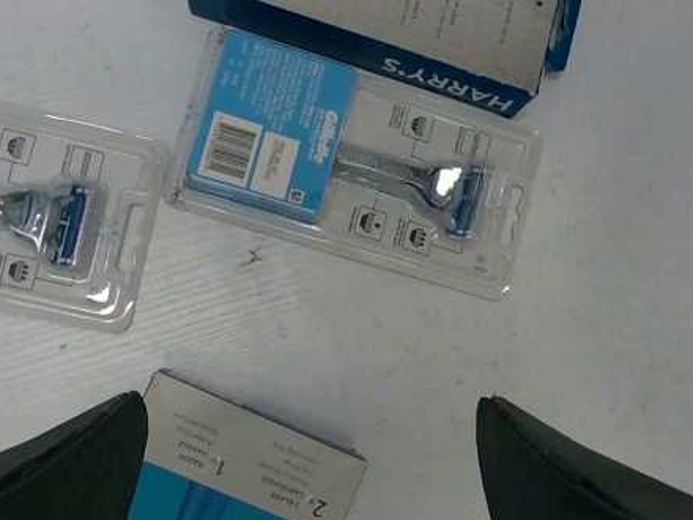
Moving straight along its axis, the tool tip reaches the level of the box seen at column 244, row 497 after 4 centimeters.
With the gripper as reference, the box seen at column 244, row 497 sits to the left.
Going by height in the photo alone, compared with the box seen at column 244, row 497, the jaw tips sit higher.
